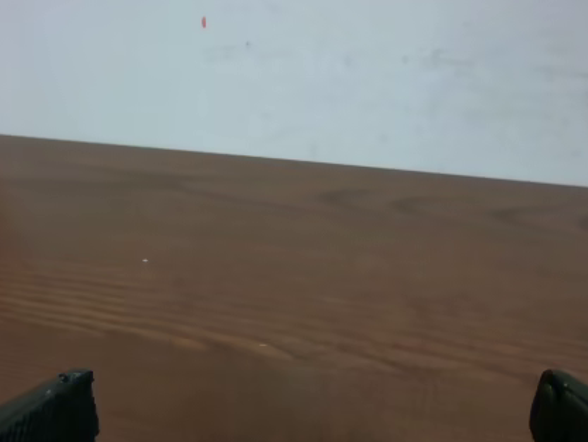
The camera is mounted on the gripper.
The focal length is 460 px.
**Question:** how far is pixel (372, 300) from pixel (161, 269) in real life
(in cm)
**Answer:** 18.7cm

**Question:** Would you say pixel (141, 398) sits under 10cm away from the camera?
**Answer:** Nope

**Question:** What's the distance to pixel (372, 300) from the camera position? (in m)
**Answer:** 0.379m

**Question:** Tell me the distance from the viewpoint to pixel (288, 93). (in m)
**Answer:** 0.579m

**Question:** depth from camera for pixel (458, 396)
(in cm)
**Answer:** 29.7cm

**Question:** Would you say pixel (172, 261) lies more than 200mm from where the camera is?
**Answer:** Yep

